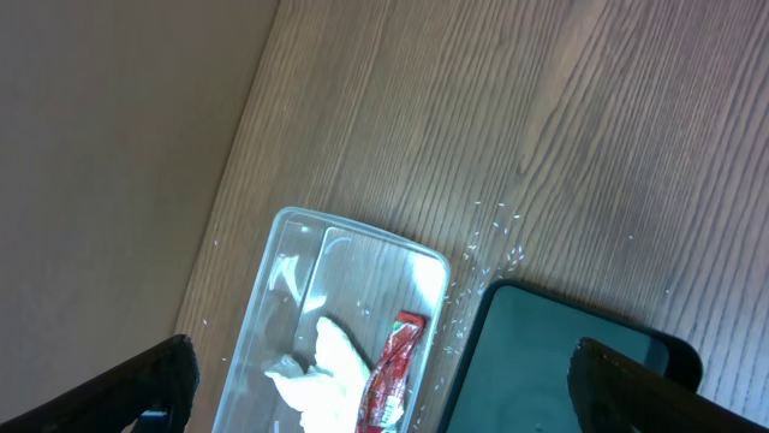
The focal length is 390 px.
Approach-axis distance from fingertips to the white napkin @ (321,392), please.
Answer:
Roughly 23.0 cm
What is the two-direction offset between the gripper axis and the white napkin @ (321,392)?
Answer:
6.6 cm to the left, then 27.9 cm down
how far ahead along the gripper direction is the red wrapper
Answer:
Roughly 21.2 cm
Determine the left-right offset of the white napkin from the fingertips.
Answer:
6.6 cm to the left
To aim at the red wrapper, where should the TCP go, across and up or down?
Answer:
0.2 cm to the left, then 28.4 cm down
